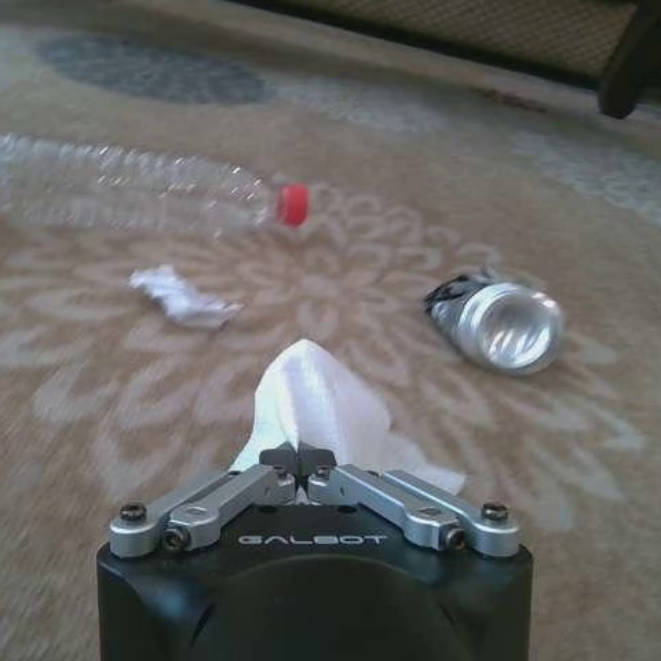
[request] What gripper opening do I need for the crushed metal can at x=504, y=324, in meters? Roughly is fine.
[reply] 0.06
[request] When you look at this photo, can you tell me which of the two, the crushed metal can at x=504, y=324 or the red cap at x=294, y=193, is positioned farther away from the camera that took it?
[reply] red cap
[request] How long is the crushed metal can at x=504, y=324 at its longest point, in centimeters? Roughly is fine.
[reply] 10
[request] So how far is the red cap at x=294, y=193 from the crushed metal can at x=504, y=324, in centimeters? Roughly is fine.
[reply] 18
